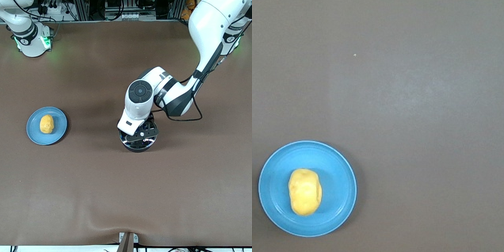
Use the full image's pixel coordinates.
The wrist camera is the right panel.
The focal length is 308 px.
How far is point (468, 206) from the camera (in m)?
0.64
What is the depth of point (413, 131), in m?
0.62
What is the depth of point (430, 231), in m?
0.65
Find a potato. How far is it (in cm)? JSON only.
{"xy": [305, 192], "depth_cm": 58.3}
